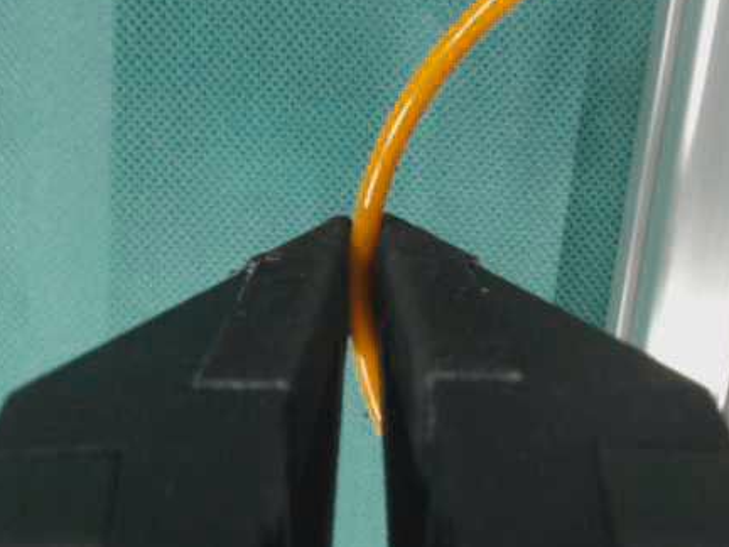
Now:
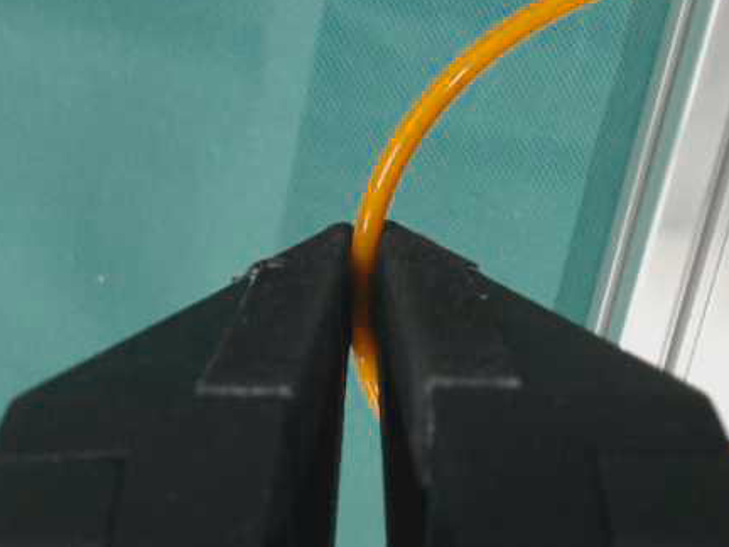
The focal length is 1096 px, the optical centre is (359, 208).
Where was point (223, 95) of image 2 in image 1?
out of view
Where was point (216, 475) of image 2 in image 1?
on the gripper
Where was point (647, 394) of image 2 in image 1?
on the gripper
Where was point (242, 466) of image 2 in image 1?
on the gripper
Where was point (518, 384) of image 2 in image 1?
on the gripper
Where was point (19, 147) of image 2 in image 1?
out of view
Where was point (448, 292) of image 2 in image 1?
on the gripper
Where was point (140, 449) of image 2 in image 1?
on the gripper
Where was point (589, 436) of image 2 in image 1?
on the gripper
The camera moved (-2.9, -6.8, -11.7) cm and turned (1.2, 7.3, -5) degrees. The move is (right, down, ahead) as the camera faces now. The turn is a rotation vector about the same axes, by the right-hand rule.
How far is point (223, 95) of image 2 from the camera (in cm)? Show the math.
In image 1: out of view, so can't triangulate
Estimated depth ≈ 27.6 cm
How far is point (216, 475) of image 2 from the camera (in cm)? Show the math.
In image 1: it moves with the camera, so can't triangulate
Estimated depth ≈ 7.3 cm
